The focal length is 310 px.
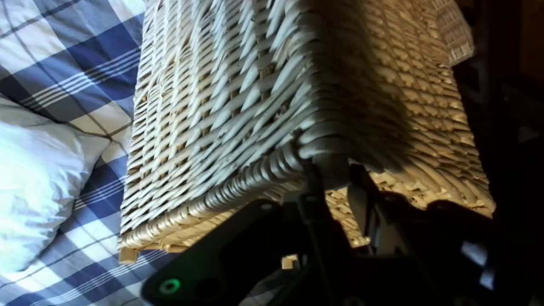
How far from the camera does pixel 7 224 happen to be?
912 millimetres

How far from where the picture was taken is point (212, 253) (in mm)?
94

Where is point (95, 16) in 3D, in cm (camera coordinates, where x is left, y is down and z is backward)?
(40.6, -31.3, -71.0)

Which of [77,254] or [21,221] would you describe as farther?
[77,254]

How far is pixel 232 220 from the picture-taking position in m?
0.112

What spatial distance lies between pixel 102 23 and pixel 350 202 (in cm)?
77.9

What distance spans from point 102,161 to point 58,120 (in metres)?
0.159

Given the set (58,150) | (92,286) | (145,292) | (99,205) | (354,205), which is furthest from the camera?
(92,286)

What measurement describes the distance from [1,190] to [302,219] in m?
1.068

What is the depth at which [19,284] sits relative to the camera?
116.3 cm

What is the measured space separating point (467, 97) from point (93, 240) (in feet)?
4.104

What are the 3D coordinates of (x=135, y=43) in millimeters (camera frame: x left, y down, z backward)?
(330, -264, -744)

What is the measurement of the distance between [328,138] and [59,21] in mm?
821

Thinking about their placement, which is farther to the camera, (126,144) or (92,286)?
(92,286)

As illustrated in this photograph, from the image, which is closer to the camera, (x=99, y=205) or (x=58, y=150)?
(x=58, y=150)

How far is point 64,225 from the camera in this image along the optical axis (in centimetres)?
104.6

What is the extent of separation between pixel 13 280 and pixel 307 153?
147.3 centimetres

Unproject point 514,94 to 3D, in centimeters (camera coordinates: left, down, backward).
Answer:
(-51.7, -13.0, -67.3)

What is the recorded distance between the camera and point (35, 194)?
873 millimetres

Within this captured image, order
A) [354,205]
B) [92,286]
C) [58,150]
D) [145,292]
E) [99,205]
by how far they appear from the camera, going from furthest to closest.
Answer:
[92,286], [99,205], [58,150], [354,205], [145,292]

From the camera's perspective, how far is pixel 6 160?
78.7 cm

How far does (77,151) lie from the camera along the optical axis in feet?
2.675

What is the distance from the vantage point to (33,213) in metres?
0.919
